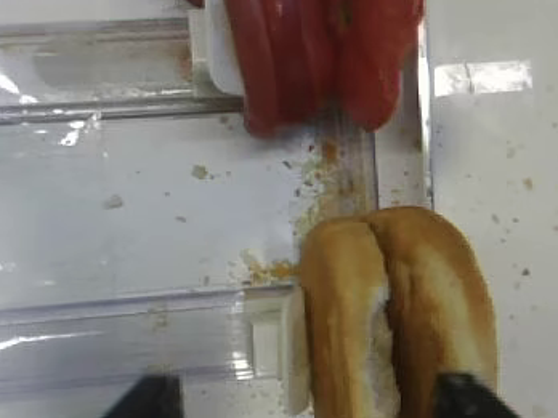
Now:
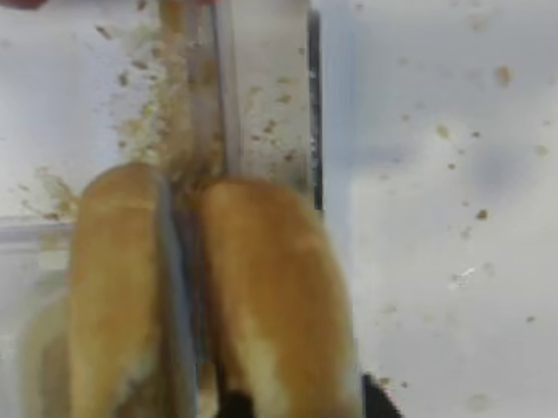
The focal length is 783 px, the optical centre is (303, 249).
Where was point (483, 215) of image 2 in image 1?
[526, 272]
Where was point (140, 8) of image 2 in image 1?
[310, 150]
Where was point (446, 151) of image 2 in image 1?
[498, 231]
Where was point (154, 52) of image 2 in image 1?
[317, 175]
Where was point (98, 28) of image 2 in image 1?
[284, 162]
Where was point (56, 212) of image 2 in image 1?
[250, 279]
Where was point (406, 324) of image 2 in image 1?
hidden
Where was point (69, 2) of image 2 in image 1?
[268, 147]
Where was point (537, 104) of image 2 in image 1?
[551, 200]
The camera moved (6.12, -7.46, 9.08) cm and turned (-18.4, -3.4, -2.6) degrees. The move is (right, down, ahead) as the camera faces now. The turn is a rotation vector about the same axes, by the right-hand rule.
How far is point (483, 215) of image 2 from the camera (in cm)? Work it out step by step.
Same point in image 1: (526, 272)
Lens distortion: small
With the camera's turn undone = (526, 272) rotated by (18.4, 3.4, 2.6) degrees = (593, 24)
Shift in y = 24 - 215 = -191 px
Pixels from centre = 24 - 249 = -225 px
Depth = (focal length * move down - pixels from centre * move ahead) / shift = (783 * (-7.46) - (-225) * 9.08) / (-191) = (-5841.18 - (-2043)) / (-191) = -3798.18 / (-191) = 19.9 cm
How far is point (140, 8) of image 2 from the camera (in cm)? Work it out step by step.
Same point in image 1: (310, 150)
Lens distortion: small
With the camera's turn undone = (310, 150) rotated by (18.4, 3.4, 2.6) degrees = (371, -125)
Shift in x = 371 - 140 = 231 px
Pixels from centre = 371 - 303 = 68 px
Depth = (focal length * move right - pixels from centre * move ahead) / shift = (783 * 6.12 - 68 * 9.08) / 231 = (4791.96 - 617.44) / 231 = 4174.52 / 231 = 18.1 cm
